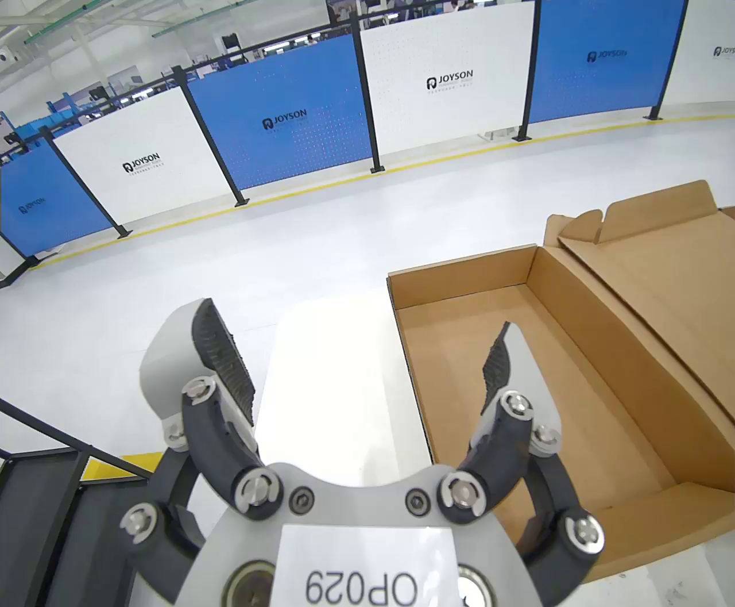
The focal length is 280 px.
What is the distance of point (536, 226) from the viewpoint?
1620mm

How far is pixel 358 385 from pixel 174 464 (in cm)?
27.7

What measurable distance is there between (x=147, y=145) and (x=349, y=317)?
2930 millimetres

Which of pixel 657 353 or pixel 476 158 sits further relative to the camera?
pixel 476 158

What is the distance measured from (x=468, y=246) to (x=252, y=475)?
1.742 m

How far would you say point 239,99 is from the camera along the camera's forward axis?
2139 mm

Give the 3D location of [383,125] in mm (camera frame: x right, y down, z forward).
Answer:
(261, -1610, 2400)

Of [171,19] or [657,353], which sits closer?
[657,353]

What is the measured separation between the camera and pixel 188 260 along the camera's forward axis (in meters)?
2.127

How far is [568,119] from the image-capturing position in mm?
2552

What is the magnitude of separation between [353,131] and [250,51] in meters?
0.980

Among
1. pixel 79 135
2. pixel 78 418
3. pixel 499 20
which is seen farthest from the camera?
pixel 79 135

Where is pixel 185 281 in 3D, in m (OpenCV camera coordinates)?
(-1.196, -0.185, 1.932)

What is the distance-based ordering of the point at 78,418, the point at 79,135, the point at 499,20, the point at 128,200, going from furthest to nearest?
the point at 128,200
the point at 79,135
the point at 499,20
the point at 78,418

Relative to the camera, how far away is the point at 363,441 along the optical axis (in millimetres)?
297

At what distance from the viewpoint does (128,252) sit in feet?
8.081

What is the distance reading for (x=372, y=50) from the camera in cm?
205.9

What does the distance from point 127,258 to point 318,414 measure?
9.569ft

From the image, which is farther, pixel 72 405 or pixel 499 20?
pixel 499 20

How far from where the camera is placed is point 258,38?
2.923 metres

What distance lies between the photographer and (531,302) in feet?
1.242

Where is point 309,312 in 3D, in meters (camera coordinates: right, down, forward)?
(-0.073, 0.007, 0.449)

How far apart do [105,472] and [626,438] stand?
1621 millimetres
